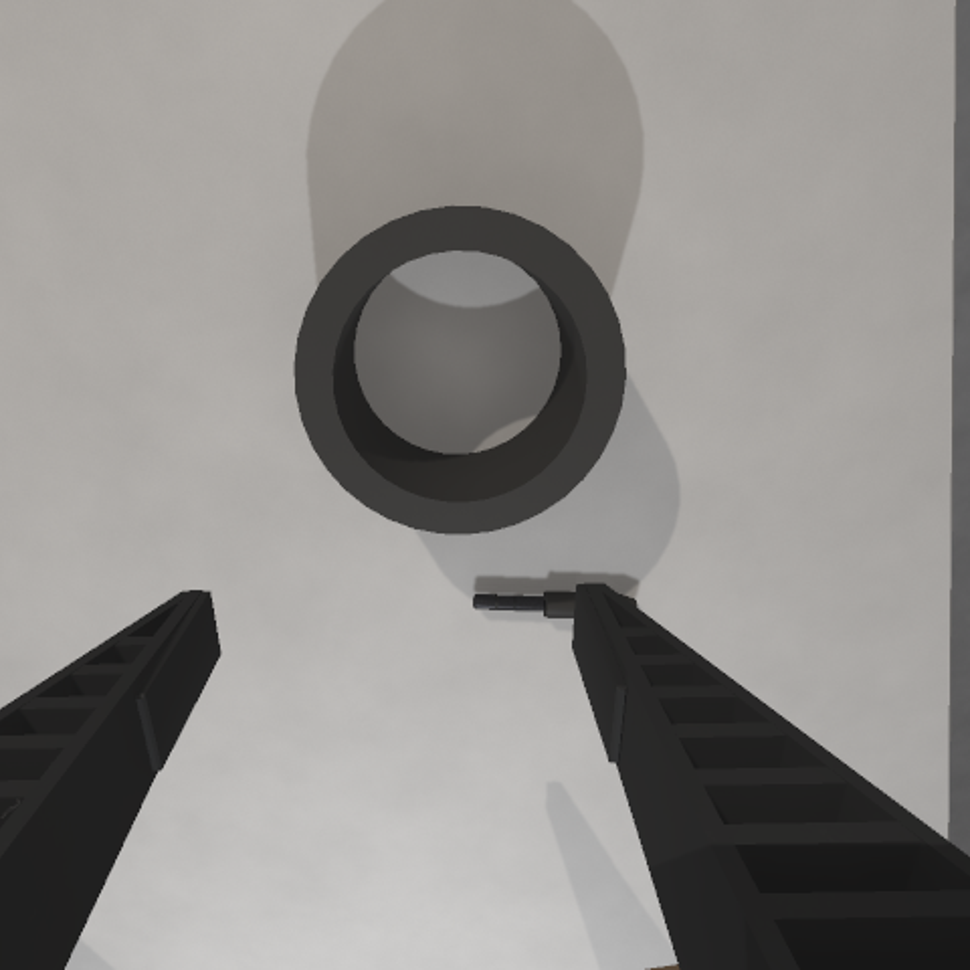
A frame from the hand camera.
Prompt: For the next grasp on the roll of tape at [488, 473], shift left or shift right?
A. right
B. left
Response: A

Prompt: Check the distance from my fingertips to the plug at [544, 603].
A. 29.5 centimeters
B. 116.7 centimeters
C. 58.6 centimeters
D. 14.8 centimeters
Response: D

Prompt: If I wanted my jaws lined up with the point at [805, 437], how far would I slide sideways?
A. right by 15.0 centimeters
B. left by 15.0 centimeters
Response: A

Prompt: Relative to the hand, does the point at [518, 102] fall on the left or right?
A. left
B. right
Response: B

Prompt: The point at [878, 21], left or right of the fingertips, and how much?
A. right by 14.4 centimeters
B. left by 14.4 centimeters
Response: A

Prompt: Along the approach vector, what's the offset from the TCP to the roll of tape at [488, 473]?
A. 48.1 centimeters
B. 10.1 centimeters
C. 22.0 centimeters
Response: B

